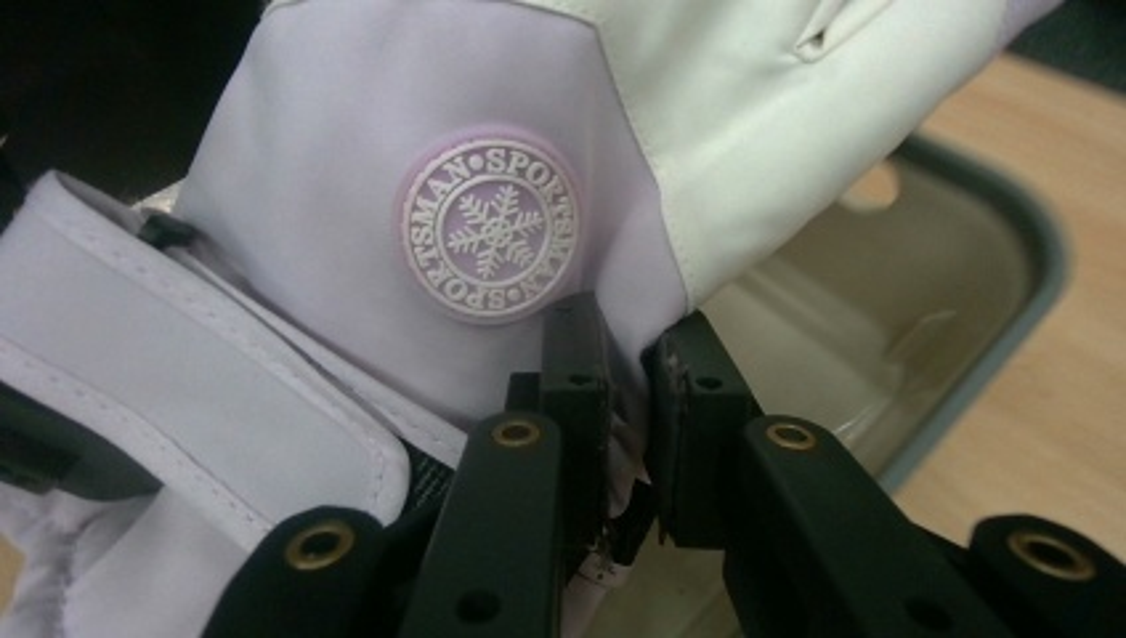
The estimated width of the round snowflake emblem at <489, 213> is 2.9 cm.
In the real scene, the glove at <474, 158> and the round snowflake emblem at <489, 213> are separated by 0.9 cm, point to point.
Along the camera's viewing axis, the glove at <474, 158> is 9.3 cm out.
